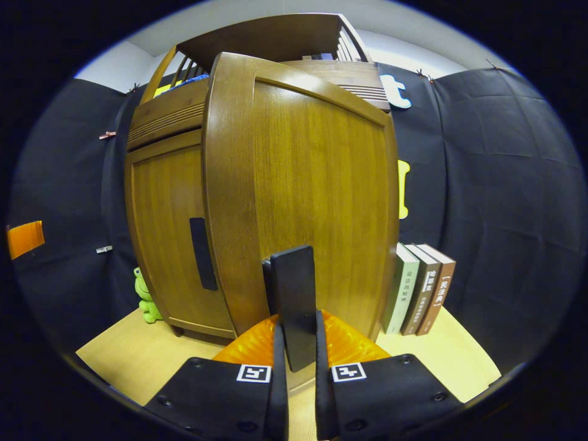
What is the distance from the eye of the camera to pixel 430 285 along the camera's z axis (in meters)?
0.359

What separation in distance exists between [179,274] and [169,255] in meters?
0.048

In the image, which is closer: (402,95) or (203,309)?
(203,309)

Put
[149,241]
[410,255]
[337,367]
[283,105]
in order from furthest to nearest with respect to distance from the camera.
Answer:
[410,255] → [149,241] → [283,105] → [337,367]

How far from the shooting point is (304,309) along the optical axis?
117 mm

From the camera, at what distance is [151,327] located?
0.446 meters

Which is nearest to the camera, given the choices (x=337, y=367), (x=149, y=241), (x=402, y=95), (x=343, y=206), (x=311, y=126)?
(x=337, y=367)

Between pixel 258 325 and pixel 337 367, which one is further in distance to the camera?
pixel 258 325

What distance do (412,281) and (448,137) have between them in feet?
3.063

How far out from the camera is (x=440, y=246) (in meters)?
0.851

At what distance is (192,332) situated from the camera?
46.6 cm

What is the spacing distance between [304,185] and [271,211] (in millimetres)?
41

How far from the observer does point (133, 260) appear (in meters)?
0.702

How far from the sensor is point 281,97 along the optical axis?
0.130 m

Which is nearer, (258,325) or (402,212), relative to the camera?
(258,325)

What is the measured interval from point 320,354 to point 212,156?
133 millimetres

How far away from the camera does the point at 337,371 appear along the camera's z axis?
0.058 metres

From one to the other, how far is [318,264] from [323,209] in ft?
0.190

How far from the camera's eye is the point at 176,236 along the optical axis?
32.8 cm

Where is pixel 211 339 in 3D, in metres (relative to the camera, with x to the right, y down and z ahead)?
(-0.252, 0.399, 0.448)

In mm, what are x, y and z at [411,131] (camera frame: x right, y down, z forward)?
(569, -501, 743)

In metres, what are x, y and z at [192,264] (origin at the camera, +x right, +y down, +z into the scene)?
(-0.198, 0.095, 0.337)

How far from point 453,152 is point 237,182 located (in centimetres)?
112.0
